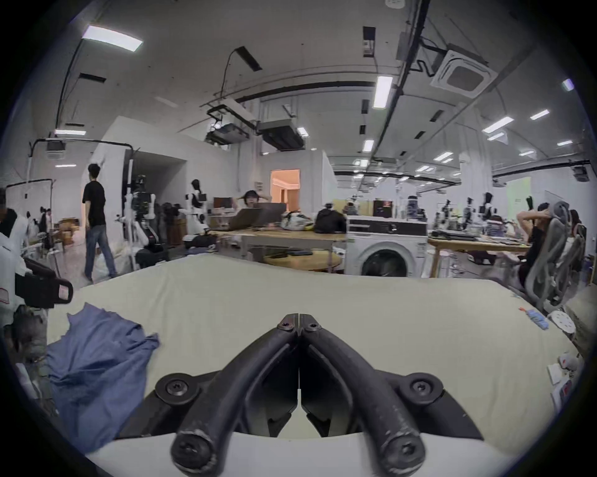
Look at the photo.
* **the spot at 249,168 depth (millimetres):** 5703
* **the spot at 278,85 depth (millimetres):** 3959
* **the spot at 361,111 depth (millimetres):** 5755
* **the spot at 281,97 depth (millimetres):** 4950
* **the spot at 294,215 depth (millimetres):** 1300
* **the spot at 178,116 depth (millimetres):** 4023
